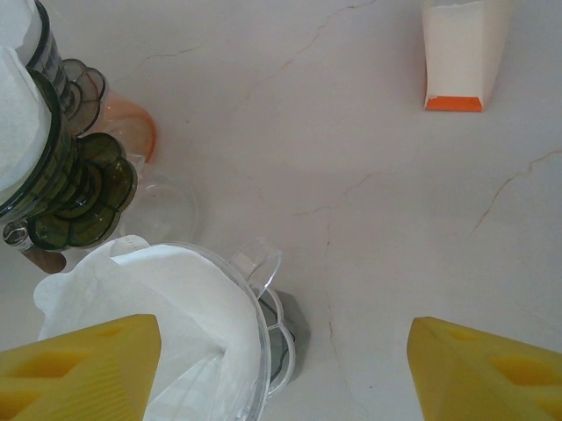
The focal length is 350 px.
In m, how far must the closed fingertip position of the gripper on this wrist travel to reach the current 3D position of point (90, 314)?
0.12

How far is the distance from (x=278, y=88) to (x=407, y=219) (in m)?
0.20

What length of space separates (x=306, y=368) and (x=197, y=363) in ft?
0.39

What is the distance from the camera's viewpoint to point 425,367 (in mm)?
84

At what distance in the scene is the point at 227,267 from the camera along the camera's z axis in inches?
5.85

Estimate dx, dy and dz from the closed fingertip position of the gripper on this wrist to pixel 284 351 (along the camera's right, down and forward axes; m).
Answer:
(0.002, 0.055, 0.122)

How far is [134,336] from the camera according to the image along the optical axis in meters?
0.08

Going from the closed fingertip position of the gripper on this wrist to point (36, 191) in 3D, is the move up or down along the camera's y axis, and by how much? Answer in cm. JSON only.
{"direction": "up", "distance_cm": 4.5}

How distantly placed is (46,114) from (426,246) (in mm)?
294

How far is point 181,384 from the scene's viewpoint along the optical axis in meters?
0.19

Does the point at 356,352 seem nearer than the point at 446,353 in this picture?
No

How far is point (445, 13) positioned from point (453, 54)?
0.06m

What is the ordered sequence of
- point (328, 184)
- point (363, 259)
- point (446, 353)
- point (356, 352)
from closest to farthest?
point (446, 353)
point (356, 352)
point (363, 259)
point (328, 184)

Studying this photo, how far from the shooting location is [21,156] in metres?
0.17

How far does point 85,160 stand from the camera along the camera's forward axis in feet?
0.87

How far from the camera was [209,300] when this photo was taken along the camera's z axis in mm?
176

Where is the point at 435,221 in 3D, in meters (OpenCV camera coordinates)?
(0.140, 0.010, 0.308)

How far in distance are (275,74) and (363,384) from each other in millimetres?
327

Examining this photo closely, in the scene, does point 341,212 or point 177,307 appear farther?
point 341,212

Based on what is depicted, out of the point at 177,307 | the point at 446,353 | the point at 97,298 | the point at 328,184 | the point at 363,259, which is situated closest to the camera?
the point at 446,353

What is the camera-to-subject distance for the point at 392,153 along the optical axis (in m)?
0.34

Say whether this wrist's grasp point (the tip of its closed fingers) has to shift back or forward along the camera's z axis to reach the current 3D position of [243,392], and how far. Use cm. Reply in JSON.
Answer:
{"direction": "forward", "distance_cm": 4.7}

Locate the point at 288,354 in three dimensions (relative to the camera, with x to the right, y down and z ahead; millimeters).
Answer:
(6, 91, 216)

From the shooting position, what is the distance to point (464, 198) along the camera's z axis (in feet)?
1.01

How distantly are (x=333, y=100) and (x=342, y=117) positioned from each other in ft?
0.07

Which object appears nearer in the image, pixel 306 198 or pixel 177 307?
pixel 177 307

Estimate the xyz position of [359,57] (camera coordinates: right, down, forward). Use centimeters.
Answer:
(8.8, -16.7, 37.5)
